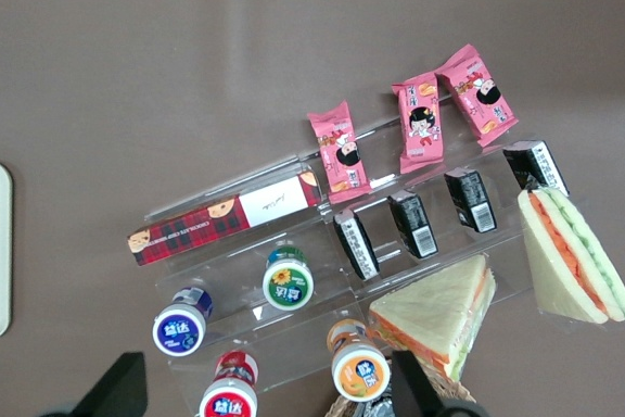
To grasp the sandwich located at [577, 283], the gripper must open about 7cm.
